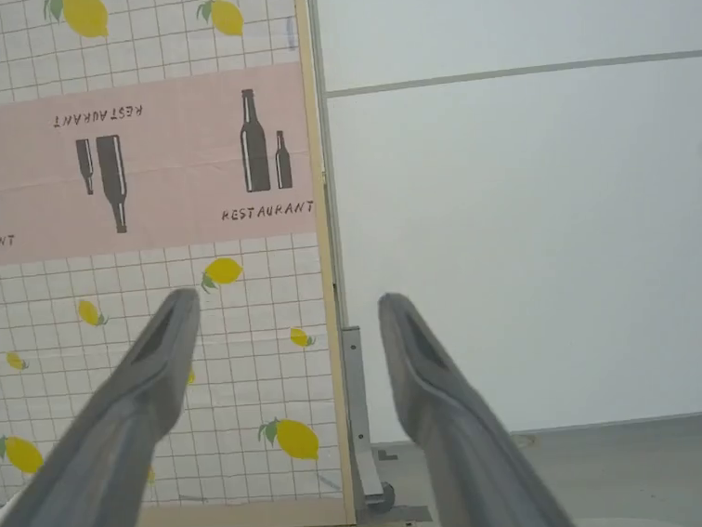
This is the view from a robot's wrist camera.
Quick sanity check: the white wall at pixel (562, 207) more than 50cm out from the camera?
Options: No | Yes
Answer: Yes
Can you tell how far the pink strip at pixel (33, 180) is from the camera?
Options: 170.4cm | 80.4cm
Answer: 80.4cm
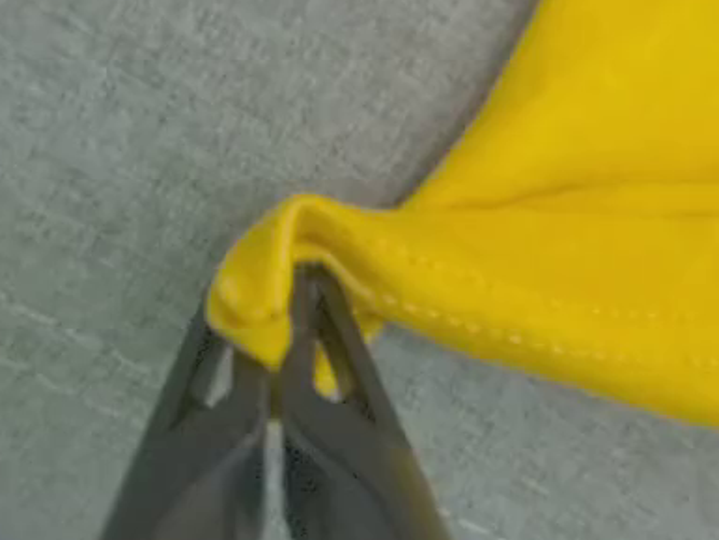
Quick sanity check: the spot at pixel (609, 170) more than 20cm out from the camera?
Options: No | Yes
Answer: No
Can you tell how far the spot at pixel (56, 258) is from the camera?
Options: 5.2cm | 11.5cm | 7.8cm
Answer: 11.5cm
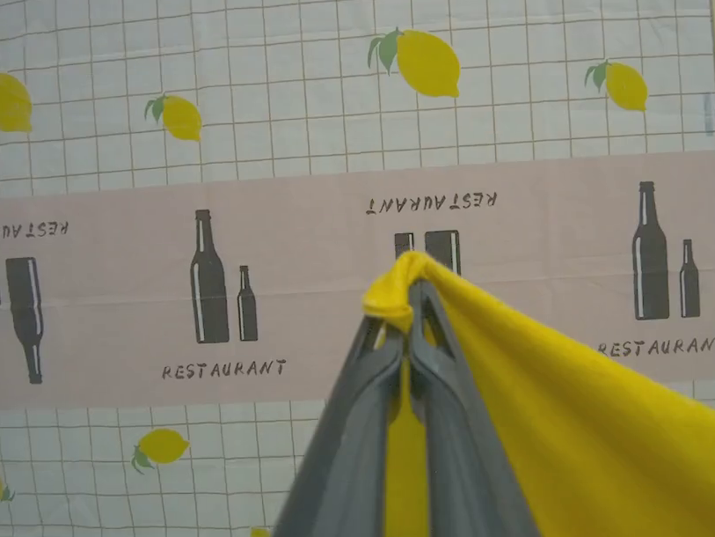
Quick sanity check: the gridded lemon-print curtain at pixel (284, 95) more than 30cm out from the camera?
Options: Yes | No
Answer: Yes
Can you tell how far the spot at pixel (150, 174) is from the camera?
Options: 120.0cm | 61.1cm
Answer: 61.1cm
